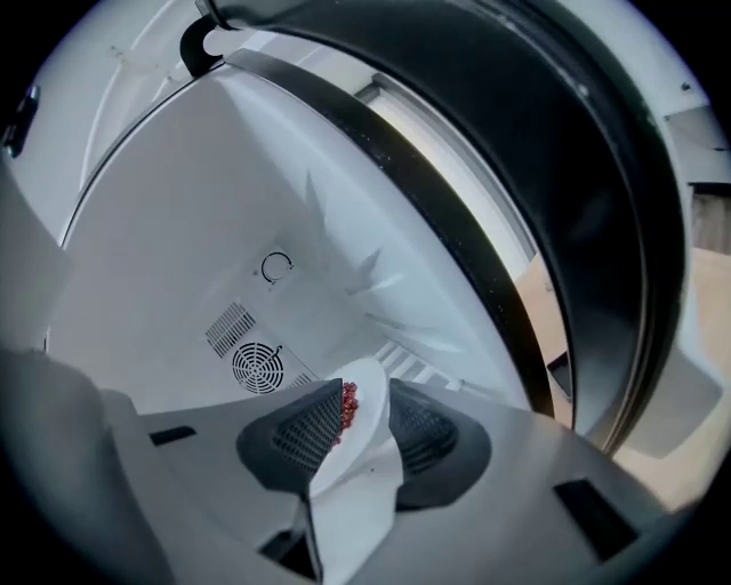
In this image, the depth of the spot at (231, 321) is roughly 22 centimetres.
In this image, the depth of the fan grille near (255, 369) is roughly 22 centimetres.
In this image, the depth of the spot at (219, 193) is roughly 11 centimetres.
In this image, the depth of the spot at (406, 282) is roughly 6 centimetres.
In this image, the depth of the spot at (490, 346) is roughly 5 centimetres.
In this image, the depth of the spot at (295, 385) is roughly 23 centimetres.
